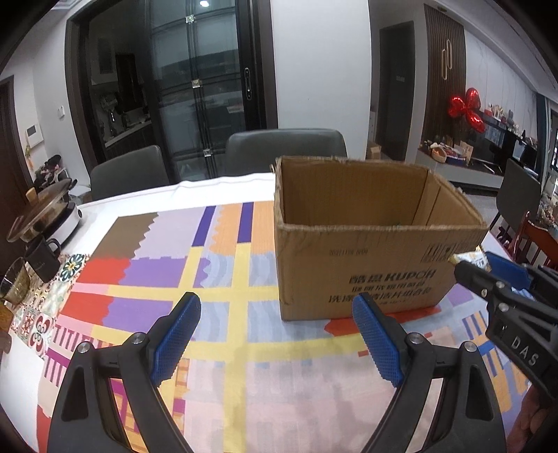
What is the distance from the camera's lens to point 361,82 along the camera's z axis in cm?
98.6

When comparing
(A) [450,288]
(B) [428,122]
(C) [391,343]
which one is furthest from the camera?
(B) [428,122]

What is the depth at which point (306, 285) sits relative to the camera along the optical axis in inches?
7.85

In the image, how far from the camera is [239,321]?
0.26 m

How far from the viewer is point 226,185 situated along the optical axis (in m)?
0.56

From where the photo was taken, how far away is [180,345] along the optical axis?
0.271 feet

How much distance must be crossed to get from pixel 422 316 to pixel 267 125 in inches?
49.79

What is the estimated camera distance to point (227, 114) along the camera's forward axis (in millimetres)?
1230

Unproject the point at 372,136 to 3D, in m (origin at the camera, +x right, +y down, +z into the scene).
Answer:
(1.632, -1.709, 3.089)

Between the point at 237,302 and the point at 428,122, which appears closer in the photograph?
the point at 237,302

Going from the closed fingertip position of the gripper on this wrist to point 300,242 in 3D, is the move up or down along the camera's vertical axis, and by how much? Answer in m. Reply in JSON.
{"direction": "up", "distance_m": 0.031}

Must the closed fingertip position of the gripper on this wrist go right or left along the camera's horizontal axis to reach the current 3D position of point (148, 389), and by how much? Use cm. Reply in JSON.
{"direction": "left", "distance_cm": 4.0}

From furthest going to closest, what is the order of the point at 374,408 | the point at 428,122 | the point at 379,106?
the point at 379,106 → the point at 428,122 → the point at 374,408

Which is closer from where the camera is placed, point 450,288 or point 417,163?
point 450,288

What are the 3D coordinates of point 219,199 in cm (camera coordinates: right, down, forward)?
(-13.8, -9.3, 50.7)

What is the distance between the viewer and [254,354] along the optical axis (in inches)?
8.85

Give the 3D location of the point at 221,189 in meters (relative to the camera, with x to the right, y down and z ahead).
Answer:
(-0.145, -0.124, 0.542)

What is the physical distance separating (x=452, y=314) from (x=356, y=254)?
233 mm

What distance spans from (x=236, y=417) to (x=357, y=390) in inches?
5.28

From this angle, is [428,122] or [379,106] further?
[379,106]

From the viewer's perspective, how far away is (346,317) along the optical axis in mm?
249

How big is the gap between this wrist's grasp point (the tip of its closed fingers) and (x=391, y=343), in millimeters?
77

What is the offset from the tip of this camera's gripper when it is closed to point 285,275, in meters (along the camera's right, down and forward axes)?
(0.008, 0.000, 0.061)

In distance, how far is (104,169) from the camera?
615mm

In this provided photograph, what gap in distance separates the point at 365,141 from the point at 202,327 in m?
1.44

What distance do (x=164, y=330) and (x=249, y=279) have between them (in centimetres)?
23.7

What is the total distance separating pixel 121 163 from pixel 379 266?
0.87m
